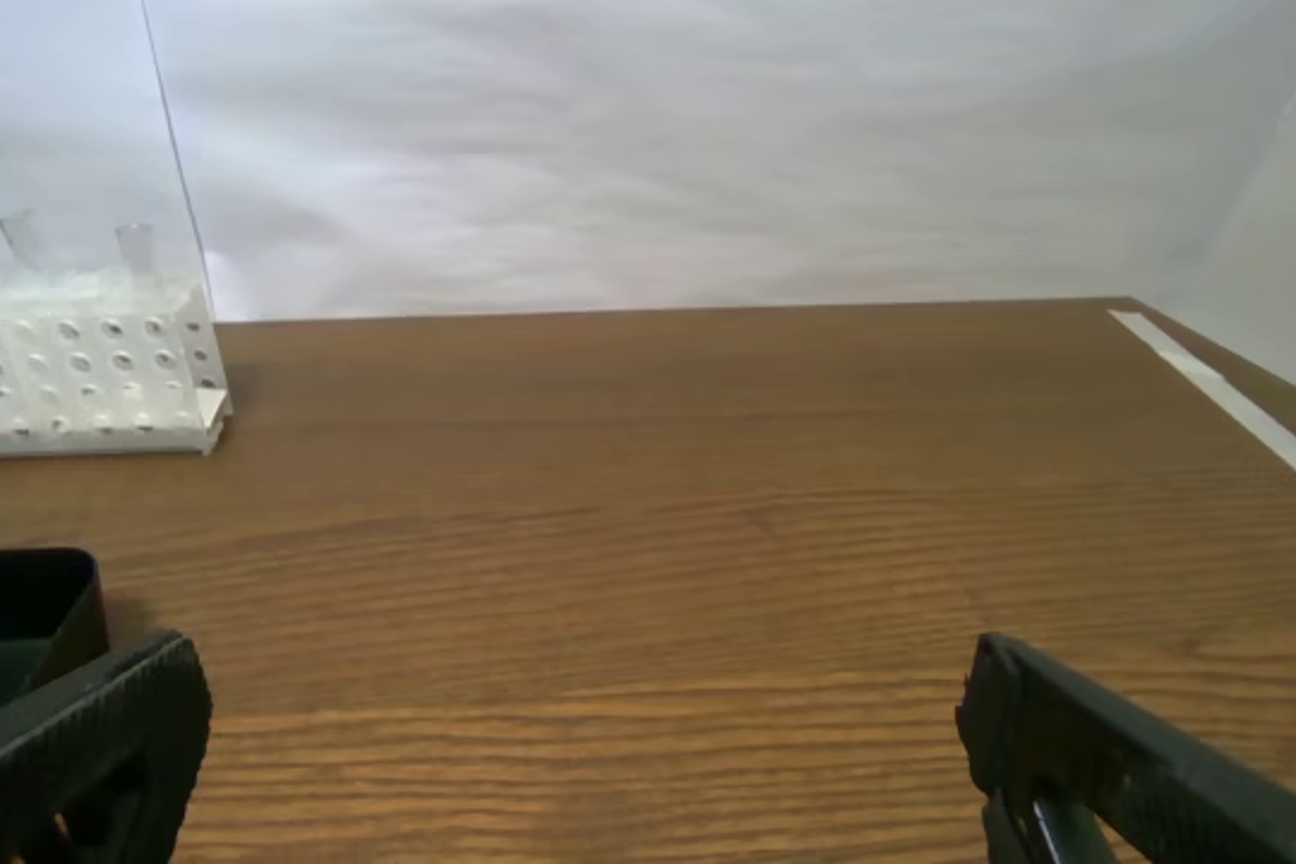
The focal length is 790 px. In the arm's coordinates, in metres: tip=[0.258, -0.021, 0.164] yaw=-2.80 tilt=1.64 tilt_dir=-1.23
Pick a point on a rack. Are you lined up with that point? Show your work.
Rack: at (34, 363)
Going straight down, the gripper lands: below the image
Error right in the image ≈ -0.319 m
Error up in the image ≈ 0.295 m
Image right, in the arm's axes = (cos(yaw), sin(yaw)) = (cos(-2.80), sin(-2.80)) = (-0.942, -0.335)
Image up, in the arm's axes = (-sin(yaw), cos(yaw)) = (0.335, -0.942)
Move = error right · image right + error up · image up = -0.319 · (-0.942, -0.335) + 0.295 · (0.335, -0.942) = (0.399, -0.171) m
New position = tip + move = (0.258, -0.021) + (0.399, -0.171) = (0.657, -0.192) m
Length of the move = √(0.399² + (-0.171)²) = 0.434 m
Lined up (within 0.02 m)? 0.434 ≥ 0.02, so no
